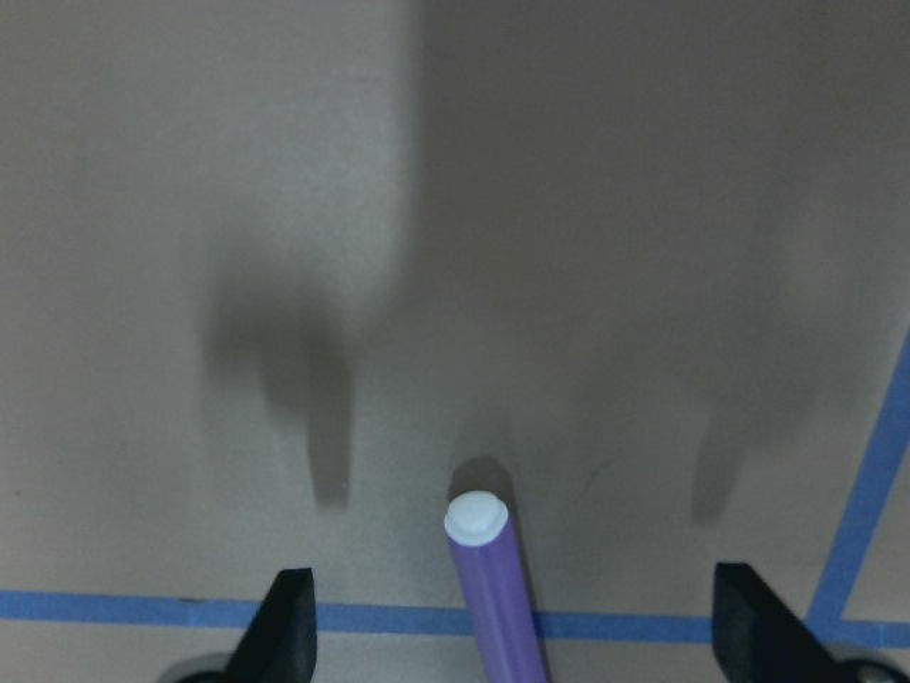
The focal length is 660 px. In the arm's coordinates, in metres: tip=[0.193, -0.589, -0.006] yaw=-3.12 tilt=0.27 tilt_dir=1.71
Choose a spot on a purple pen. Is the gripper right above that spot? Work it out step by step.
Purple pen: at (478, 525)
Spot straight below the gripper: (509, 578)
Error right in the image ≈ -0.008 m
Error up in the image ≈ 0.017 m
Image right, in the arm's axes = (cos(yaw), sin(yaw)) = (cos(-3.12), sin(-3.12)) = (-1.000, -0.022)
Image up, in the arm's axes = (-sin(yaw), cos(yaw)) = (0.022, -1.000)
Move = error right × image right + error up × image up = -0.008 × (-1.000, -0.022) + 0.017 × (0.022, -1.000) = (0.008, -0.017) m
Goal = tip + move = (0.193, -0.589) + (0.008, -0.017) = (0.201, -0.606) m
Length of the move = √(0.008² + (-0.017)²) = 0.019 m
Lined up (within 0.02 m)? 0.019 < 0.02, so yes
